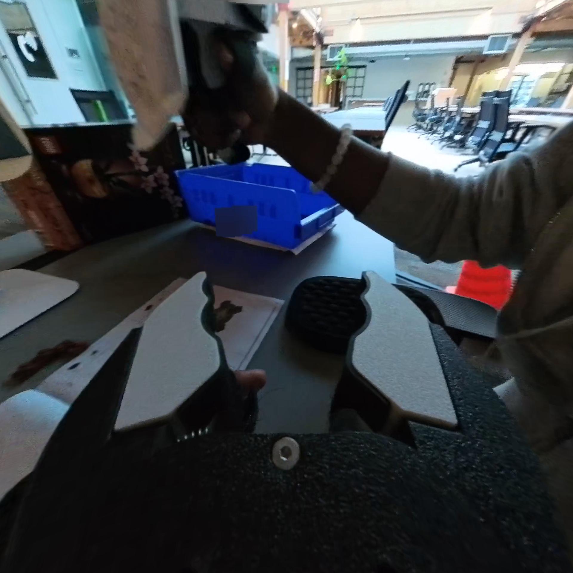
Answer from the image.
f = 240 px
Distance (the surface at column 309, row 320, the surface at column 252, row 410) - 111 millimeters
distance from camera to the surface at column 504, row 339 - 228 millimeters
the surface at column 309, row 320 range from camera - 275 millimeters
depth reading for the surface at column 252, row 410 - 206 millimeters
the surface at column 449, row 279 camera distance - 1524 millimeters
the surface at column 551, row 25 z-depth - 4620 millimeters
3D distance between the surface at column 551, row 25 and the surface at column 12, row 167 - 8480 millimeters
